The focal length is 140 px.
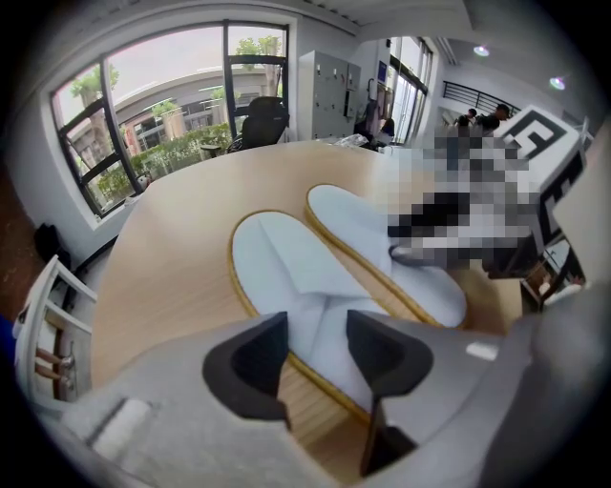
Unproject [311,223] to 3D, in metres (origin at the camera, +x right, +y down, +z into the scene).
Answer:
(0.001, -0.024, 0.192)

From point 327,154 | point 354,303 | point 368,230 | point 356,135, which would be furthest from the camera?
point 356,135

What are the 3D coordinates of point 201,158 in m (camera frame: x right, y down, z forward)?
(-1.696, -1.280, 1.728)

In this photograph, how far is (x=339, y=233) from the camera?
175 millimetres

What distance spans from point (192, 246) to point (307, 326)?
0.584 ft

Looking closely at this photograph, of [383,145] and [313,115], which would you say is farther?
[383,145]

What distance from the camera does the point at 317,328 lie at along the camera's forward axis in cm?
9.9

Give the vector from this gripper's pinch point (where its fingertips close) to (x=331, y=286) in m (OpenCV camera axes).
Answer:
(0.009, -0.016, 0.005)

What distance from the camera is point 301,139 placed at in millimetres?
1909

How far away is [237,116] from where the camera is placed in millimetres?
1536

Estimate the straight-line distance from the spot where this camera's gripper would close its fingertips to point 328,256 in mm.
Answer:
45

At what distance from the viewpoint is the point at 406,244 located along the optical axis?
129 millimetres

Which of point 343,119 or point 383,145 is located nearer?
point 343,119

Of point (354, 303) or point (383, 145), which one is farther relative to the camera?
point (383, 145)

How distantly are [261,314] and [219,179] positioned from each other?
0.368 meters

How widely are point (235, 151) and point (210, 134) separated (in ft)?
4.044

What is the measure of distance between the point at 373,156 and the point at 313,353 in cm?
64.7

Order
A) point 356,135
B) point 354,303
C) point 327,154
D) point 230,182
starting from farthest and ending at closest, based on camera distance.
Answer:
point 356,135 > point 327,154 > point 230,182 > point 354,303

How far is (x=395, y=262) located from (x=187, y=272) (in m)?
0.235

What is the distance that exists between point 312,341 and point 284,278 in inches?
2.15

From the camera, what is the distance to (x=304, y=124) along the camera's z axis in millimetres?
1716

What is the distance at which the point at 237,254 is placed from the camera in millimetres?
131

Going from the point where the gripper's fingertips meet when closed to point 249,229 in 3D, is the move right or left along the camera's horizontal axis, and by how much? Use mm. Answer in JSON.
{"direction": "left", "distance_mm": 74}

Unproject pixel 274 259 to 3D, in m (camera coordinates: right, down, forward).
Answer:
(-0.033, 0.017, 0.127)

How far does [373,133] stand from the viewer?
2326 mm

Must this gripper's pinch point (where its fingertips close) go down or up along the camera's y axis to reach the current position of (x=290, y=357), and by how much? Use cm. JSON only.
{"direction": "down", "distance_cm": 3.2}

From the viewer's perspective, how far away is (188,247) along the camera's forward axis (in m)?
0.159
